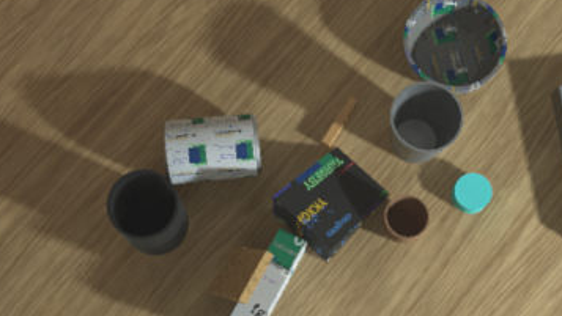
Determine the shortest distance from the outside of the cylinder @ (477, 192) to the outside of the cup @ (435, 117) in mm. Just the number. 40
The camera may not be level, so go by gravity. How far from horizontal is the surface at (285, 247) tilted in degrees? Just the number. 0
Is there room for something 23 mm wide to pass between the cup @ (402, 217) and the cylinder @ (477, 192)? Yep
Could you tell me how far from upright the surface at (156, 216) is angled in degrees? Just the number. 90
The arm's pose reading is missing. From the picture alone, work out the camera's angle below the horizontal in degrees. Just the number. 75
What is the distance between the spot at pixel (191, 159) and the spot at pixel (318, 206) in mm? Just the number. 155
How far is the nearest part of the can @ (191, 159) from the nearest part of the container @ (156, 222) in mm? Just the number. 8
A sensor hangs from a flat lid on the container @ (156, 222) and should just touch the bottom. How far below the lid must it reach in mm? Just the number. 110
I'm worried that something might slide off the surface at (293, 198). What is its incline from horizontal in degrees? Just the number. 40
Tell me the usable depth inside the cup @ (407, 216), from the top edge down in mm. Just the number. 59
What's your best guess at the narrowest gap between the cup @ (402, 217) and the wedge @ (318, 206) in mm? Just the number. 12
